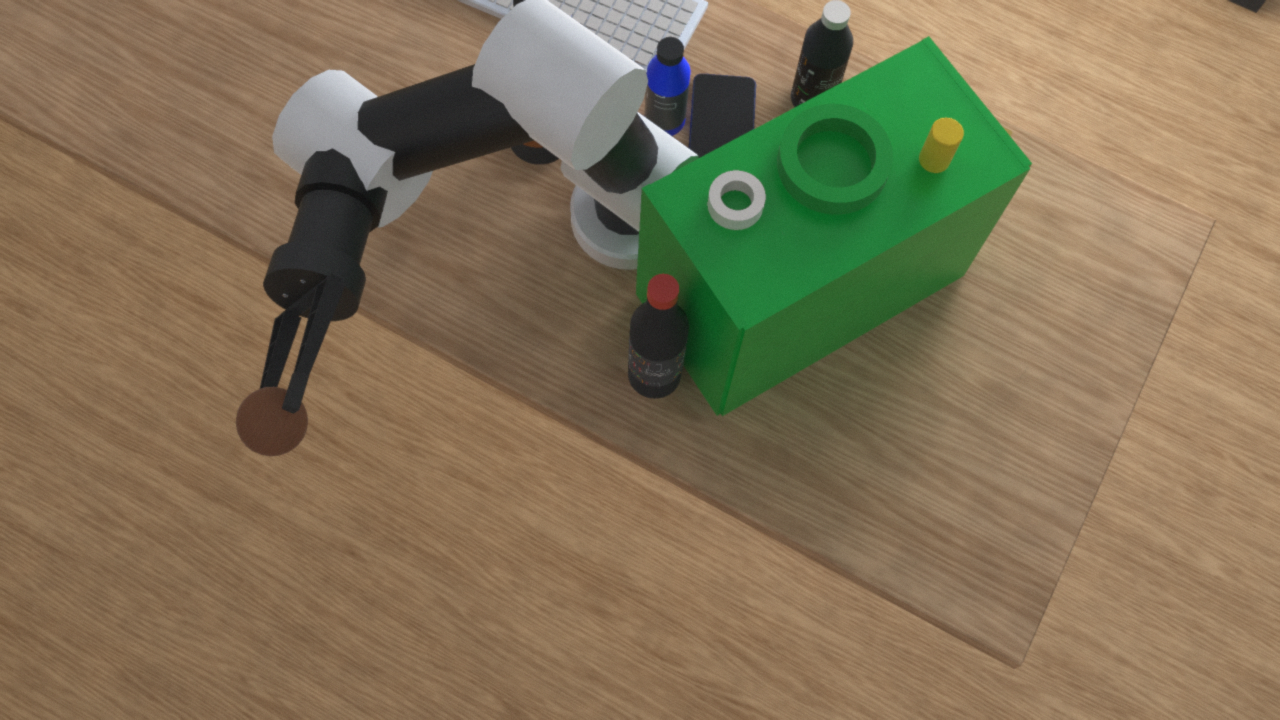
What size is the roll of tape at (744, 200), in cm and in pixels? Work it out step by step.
Real span ≈ 5.3 cm
Endpoints: (708, 200), (764, 200)
Span in the image = 764 - 708 = 56 px
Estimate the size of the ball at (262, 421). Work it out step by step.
Real span ≈ 5.5 cm
Endpoints: (236, 421), (307, 421)
Span in the image = 307 - 236 = 71 px
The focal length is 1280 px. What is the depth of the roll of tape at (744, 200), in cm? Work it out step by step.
Depth = focal length × real span / span in the image = 1280 × 5.3 / 56 = 121.1 cm
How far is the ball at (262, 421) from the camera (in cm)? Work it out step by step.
Depth = focal length × real span / span in the image = 1280 × 5.5 / 71 = 99.2 cm
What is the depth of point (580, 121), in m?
1.037
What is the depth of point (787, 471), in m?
1.391
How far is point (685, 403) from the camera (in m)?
1.416
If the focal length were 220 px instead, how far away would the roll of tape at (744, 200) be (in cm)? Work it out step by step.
Depth = focal length × real span / span in the image = 220 × 5.3 / 56 = 20.8 cm
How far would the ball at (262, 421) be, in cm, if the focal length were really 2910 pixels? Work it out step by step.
Depth = focal length × real span / span in the image = 2910 × 5.5 / 71 = 225.4 cm
